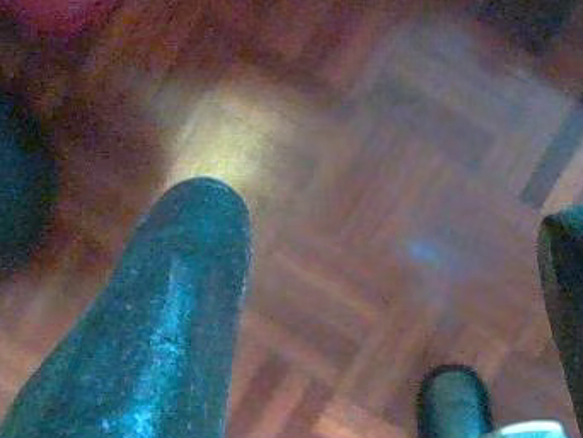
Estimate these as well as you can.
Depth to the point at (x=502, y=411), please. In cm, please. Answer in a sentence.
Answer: The distance between the lens and the point at (x=502, y=411) is 62.7 centimeters.
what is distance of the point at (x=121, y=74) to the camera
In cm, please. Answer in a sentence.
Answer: The estimated depth of the point at (x=121, y=74) from the camera is 65.8 centimeters.
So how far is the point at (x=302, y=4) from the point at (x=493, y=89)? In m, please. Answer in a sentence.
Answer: A straight line from the point at (x=302, y=4) to the point at (x=493, y=89) would be 0.194 meters long.
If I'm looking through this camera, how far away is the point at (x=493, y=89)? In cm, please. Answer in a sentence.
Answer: The point at (x=493, y=89) appears at a camera distance of 62.5 centimeters.
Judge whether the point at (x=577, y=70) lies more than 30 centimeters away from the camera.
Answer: yes
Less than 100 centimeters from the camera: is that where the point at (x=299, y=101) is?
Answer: yes
